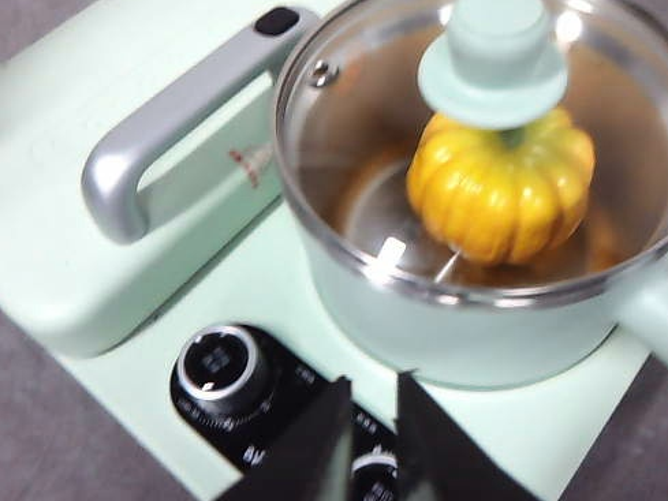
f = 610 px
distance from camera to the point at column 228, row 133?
29.8 centimeters
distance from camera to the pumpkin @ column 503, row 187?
24.9 centimeters
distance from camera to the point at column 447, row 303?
19.0 centimeters
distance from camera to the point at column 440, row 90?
20.0 centimeters
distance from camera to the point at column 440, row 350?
22.5 centimeters
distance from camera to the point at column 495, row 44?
18.0 centimeters
